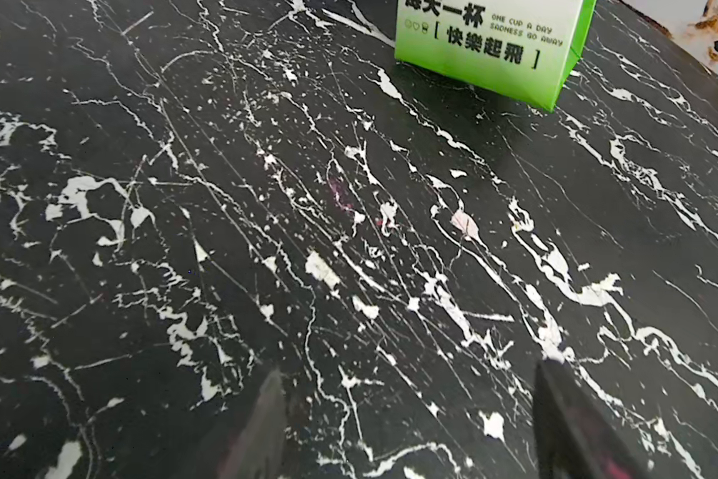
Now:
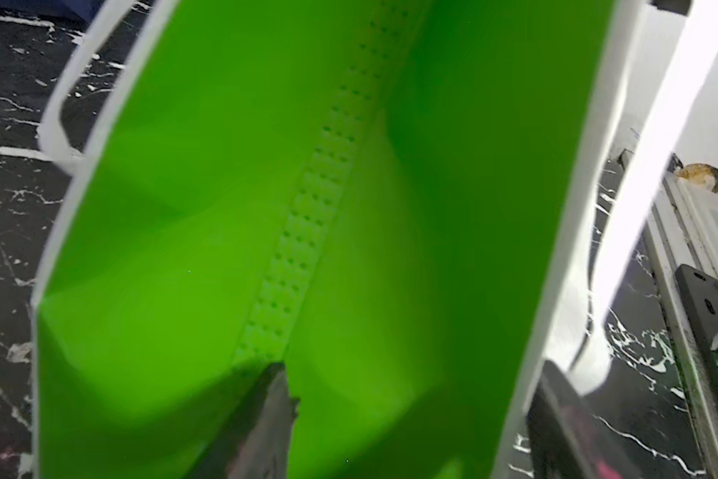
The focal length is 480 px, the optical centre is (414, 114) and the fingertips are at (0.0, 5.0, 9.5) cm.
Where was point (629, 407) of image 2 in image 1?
out of view
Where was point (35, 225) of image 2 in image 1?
[354, 74]
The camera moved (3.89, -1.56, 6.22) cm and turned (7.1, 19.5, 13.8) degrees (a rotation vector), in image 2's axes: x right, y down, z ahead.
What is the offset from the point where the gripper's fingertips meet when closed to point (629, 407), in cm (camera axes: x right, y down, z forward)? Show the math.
Match in image 1: out of view, so can't triangulate
Depth ~ 28.7 cm
Right of the camera ~ 13.0 cm
Down from the camera ~ 16.5 cm
Offset = (right, down, depth) - fingertips = (13.0, 16.5, 28.7) - (0.0, 5.0, 9.5) = (13.0, 11.5, 19.2) cm
Between the fingers? no
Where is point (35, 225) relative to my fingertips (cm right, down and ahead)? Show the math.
Match in image 1: (354, 74)
Lens distortion: small
Without the rotation = (354, 74) rotated by (-7.1, -19.5, -13.8) degrees = (173, 171)
Shift in x = 173 - 35 = 138 px
Pixels from centre = 173 - 414 = -241 px
Depth = (focal length * move right - pixels from centre * move ahead) / shift = (480 * 3.89 - (-241) * 6.22) / 138 = (1867.2 - (-1499.02)) / 138 = 3366.22 / 138 = 24.4 cm
Right of the camera ~ -19.3 cm
Down from the camera ~ 5.3 cm
Offset = (right, down, depth) - fingertips = (-19.3, 5.3, 24.4) - (0.0, 5.0, 9.5) = (-19.3, 0.3, 14.9) cm
Between the fingers? no
